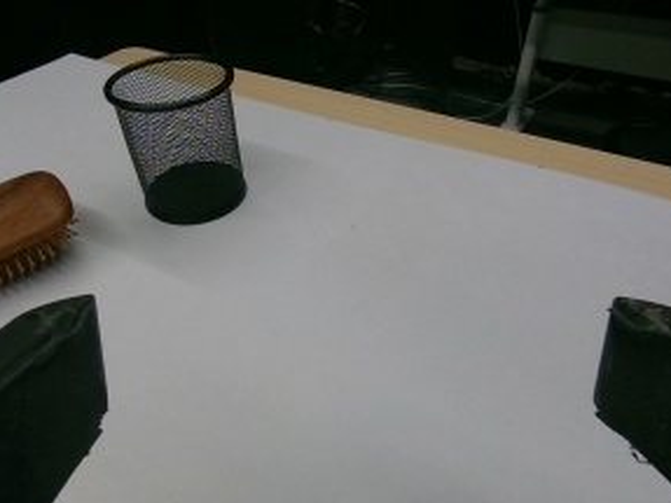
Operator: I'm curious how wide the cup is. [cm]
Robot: 7
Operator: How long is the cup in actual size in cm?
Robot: 13
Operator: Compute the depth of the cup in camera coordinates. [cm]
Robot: 37
